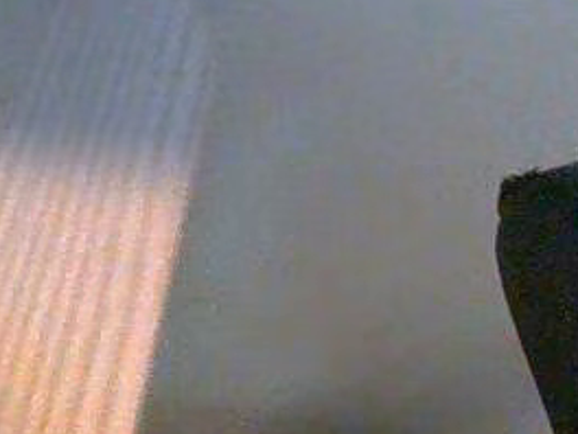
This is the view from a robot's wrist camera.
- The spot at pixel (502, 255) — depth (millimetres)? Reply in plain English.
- That's 110mm.
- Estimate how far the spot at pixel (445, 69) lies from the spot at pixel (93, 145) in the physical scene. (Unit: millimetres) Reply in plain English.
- approx 207mm
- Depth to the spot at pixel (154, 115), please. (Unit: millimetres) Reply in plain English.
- The depth is 206mm.
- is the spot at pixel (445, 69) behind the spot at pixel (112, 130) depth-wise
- Yes
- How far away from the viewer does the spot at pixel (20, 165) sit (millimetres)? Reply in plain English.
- Maybe 189mm.
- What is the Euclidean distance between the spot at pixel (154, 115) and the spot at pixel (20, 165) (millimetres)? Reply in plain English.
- The distance is about 34mm.
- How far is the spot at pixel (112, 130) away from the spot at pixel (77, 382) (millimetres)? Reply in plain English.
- I get 60mm.
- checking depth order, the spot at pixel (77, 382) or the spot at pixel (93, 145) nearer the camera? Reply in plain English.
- It looks like the spot at pixel (77, 382) is nearer.
